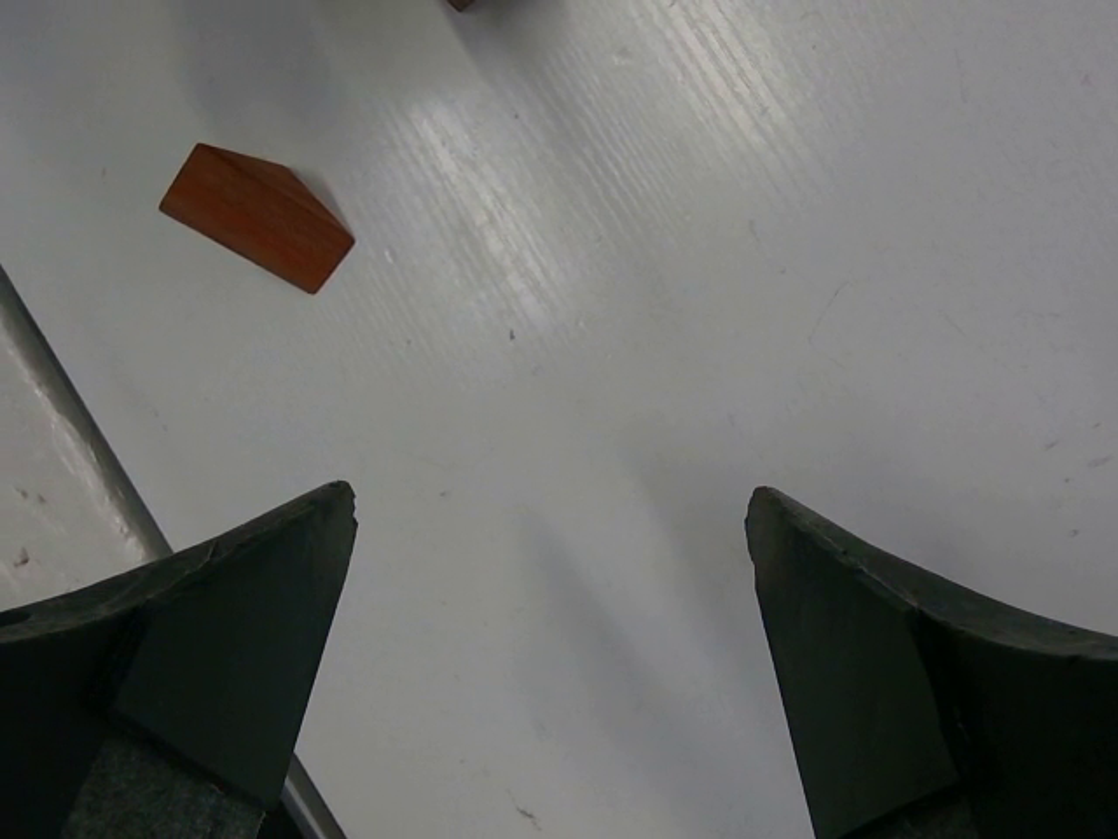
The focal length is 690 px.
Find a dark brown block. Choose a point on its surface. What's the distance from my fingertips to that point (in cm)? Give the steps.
Where the fingertips would meet: pixel (548, 501), depth ≈ 14.9 cm
Dark brown block: pixel (247, 201), depth ≈ 23.7 cm
Ahead = object depth - fingertip depth = 23.7 - 14.9 = 8.8 cm
Right of the fingertips ≈ -10.8 cm
Down from the fingertips ≈ -9.3 cm
Total distance = √(ahead² + right² + down²) = √(8.8² + (-10.8)² + (-9.3)²) = 16.8 cm
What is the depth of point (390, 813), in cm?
29.6
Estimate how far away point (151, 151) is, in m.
0.277
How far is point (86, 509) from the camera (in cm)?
31.3
